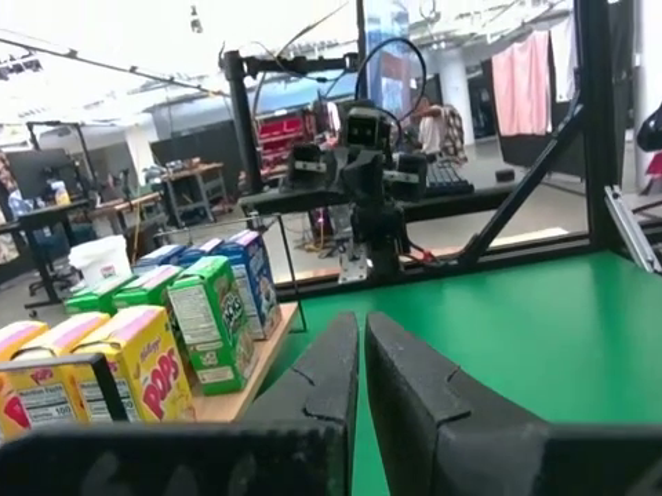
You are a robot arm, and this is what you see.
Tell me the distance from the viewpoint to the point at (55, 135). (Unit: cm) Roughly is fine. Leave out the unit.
476

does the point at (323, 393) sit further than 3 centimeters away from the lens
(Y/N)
Y

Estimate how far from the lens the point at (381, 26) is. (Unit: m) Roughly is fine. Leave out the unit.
1.20

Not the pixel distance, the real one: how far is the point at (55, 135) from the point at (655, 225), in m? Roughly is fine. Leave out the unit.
5.48

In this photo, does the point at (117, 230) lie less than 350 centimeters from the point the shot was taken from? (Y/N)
N

